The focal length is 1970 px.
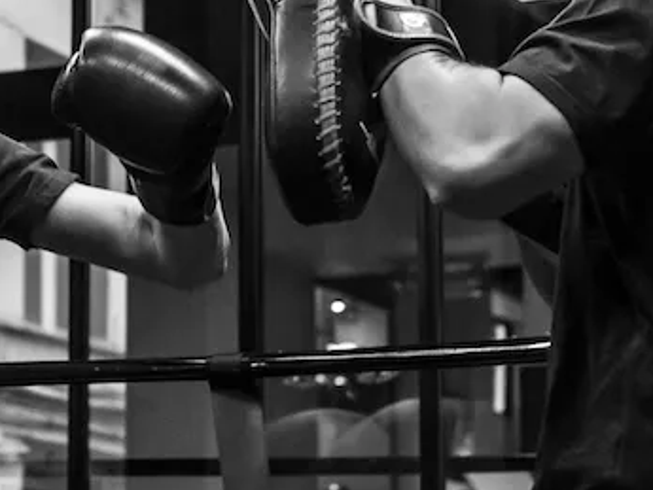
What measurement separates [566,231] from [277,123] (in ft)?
0.90

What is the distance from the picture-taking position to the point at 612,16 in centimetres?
163

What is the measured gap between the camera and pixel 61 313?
17.2ft

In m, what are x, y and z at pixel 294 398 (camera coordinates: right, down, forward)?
(-0.07, 0.34, 4.34)

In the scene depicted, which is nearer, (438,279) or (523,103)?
(523,103)

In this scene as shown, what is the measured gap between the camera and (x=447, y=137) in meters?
1.61

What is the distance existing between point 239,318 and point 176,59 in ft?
5.85

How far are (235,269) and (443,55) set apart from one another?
272cm

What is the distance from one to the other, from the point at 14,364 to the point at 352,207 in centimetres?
151

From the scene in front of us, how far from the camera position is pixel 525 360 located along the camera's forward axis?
2.38m

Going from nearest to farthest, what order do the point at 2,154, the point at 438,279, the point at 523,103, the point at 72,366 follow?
1. the point at 523,103
2. the point at 2,154
3. the point at 72,366
4. the point at 438,279

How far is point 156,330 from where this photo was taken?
15.2 ft

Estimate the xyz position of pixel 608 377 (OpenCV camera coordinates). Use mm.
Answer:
(238, 112, 1690)

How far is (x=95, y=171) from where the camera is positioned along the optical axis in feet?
14.9

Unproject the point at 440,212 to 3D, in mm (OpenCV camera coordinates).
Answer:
(217, -62, 3800)

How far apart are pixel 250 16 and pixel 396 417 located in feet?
3.01

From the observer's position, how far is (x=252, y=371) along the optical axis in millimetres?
2243

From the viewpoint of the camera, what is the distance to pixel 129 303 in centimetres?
473

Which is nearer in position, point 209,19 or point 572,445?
point 572,445

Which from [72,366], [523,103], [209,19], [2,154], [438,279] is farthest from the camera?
[209,19]

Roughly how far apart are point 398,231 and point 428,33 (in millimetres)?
2673

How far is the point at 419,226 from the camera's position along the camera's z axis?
3.78m

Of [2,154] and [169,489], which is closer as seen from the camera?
[2,154]
